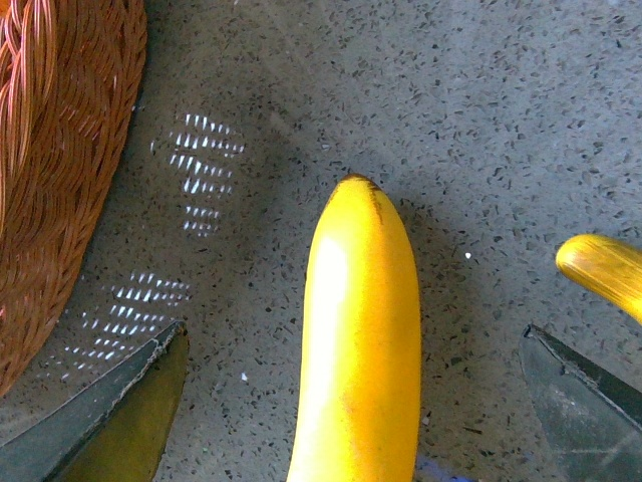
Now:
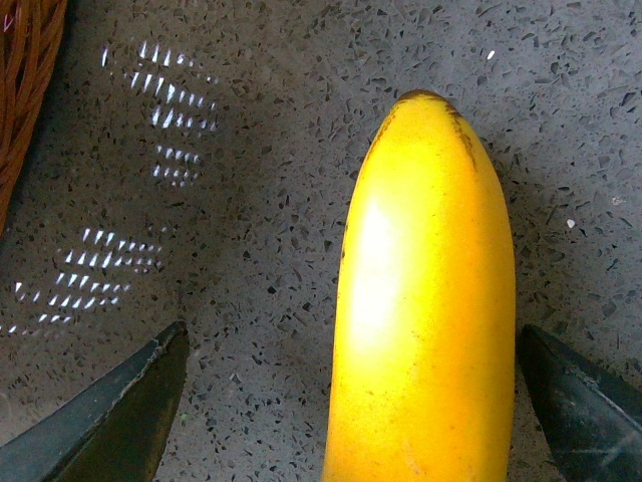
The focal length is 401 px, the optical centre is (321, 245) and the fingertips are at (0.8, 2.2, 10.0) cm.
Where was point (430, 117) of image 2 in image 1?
[357, 191]
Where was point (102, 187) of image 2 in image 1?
[150, 239]
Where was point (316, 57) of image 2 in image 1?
[296, 148]
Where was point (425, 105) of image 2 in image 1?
[355, 184]
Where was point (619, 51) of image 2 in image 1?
[489, 141]
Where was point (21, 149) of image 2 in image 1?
[95, 214]
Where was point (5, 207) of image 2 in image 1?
[82, 255]
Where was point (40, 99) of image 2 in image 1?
[110, 180]
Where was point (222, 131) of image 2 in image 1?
[233, 199]
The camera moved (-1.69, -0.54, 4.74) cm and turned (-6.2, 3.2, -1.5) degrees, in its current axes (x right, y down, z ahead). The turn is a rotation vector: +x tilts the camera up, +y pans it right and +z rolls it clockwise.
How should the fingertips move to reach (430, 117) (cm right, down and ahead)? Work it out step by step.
Match in image 1: (357, 191)
Lens distortion: small
Corrected for the turn = (357, 191) rotated by (6.2, -3.2, 1.5) degrees = (337, 147)
Shift in x = 337 - 430 = -93 px
Pixels from centre = 337 - 321 = 16 px
Depth = (focal length * move right - pixels from centre * move ahead) / shift = (401 * (-1.69) - 16 * 4.74) / (-93) = (-677.69 - 75.84) / (-93) = -753.53 / (-93) = 8.1 cm
Right of the camera = (x - centre x) * depth / focal length = (430 - 321) * 8.1 / 401 = 2.2 cm
Down from the camera = (y - centre y) * depth / focal length = (117 - 245) * 8.1 / 401 = -2.6 cm
From the fingertips = (right, down, depth) - fingertips = (2.2, -2.6, 8.1) - (0.8, 2.2, 10.0) = (1.4, -4.8, -1.9) cm
Between the fingers? no
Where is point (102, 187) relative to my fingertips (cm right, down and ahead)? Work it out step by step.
Match in image 1: (150, 239)
Lens distortion: small
Corrected for the turn = (150, 239) rotated by (6.2, -3.2, 1.5) degrees = (122, 190)
Shift in x = 122 - 102 = 20 px
Pixels from centre = 122 - 321 = -199 px
Depth = (focal length * move right - pixels from centre * move ahead) / shift = (401 * (-1.69) - (-199) * 4.74) / 20 = (-677.69 - (-943.26)) / 20 = 265.57 / 20 = 13.3 cm
Right of the camera = (x - centre x) * depth / focal length = (102 - 321) * 13.3 / 401 = -7.3 cm
Down from the camera = (y - centre y) * depth / focal length = (187 - 245) * 13.3 / 401 = -1.9 cm
From the fingertips = (right, down, depth) - fingertips = (-7.3, -1.9, 13.3) - (0.8, 2.2, 10.0) = (-8.1, -4.1, 3.3) cm
Between the fingers? no
